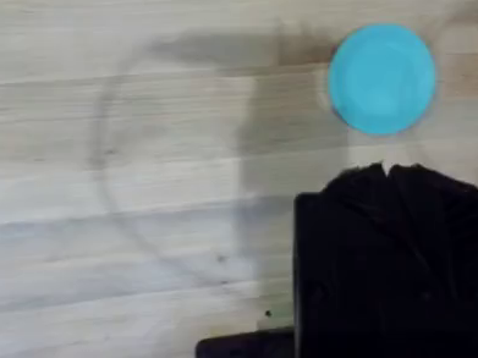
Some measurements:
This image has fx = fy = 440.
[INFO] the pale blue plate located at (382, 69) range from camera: 46.9 centimetres
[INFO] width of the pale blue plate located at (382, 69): 11.5 centimetres
